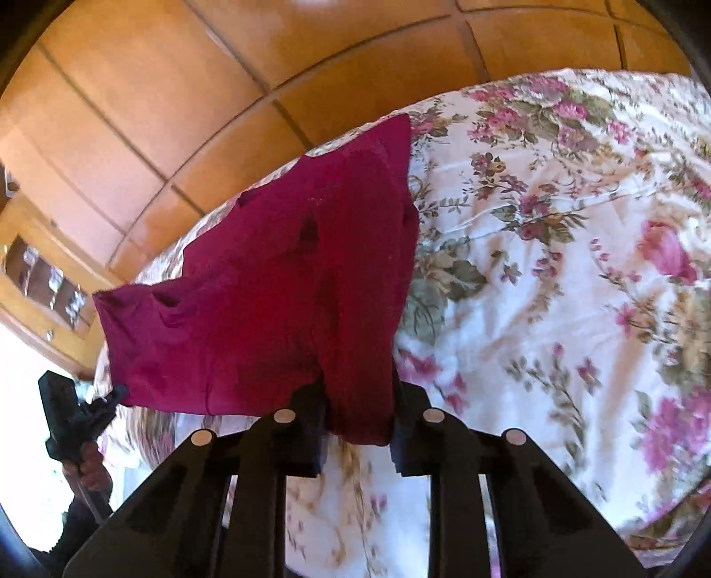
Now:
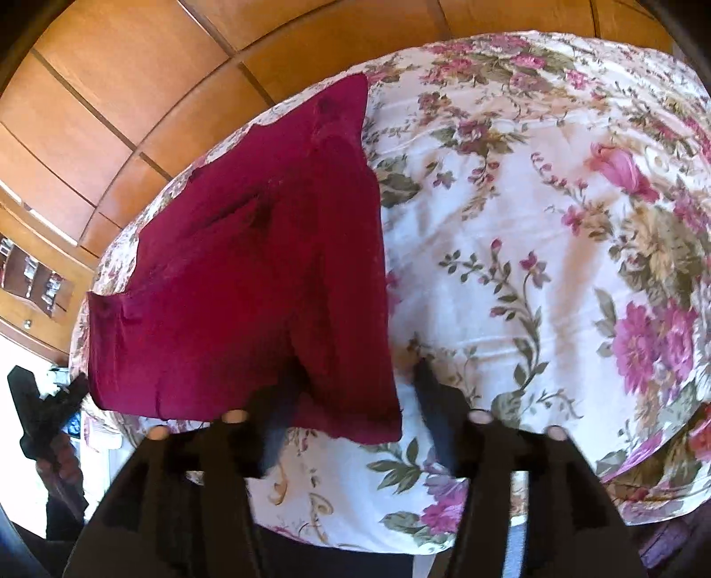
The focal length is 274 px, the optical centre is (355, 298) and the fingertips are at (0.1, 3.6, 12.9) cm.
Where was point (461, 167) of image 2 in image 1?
[525, 258]
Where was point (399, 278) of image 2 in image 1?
[467, 381]
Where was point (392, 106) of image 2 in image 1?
[445, 168]
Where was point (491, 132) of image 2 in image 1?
[551, 212]
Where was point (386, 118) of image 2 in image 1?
[442, 185]
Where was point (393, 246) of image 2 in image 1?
[461, 347]
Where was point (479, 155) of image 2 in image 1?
[541, 243]
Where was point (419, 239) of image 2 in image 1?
[486, 341]
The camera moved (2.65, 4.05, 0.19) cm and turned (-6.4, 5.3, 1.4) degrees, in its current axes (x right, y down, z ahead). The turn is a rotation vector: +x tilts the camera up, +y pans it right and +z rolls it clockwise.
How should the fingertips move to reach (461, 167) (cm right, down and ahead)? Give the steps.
In image 1: (525, 258)
Lens distortion: too large to triangulate
Depth by eye: about 15.9 cm
Right of the camera: about 7.1 cm
Down from the camera: about -8.7 cm
Offset = (right, down, depth) - fingertips = (7.1, -8.7, 15.9) - (0.1, 3.6, 12.9) = (7.0, -12.3, 3.0) cm
If I closed now, would that point be between the fingertips? no
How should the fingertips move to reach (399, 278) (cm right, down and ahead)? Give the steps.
In image 1: (467, 381)
Lens distortion: too large to triangulate
Depth by eye: about 14.5 cm
Right of the camera = (x - centre x) * depth / focal length = (399 - 355) * 14.5 / 274 = 2.3 cm
Down from the camera = (y - centre y) * depth / focal length = (278 - 298) * 14.5 / 274 = -1.1 cm
Offset = (right, down, depth) - fingertips = (2.3, -1.1, 14.5) - (0.1, 3.6, 12.9) = (2.2, -4.7, 1.6) cm
If I closed now, would that point be between the fingertips? no
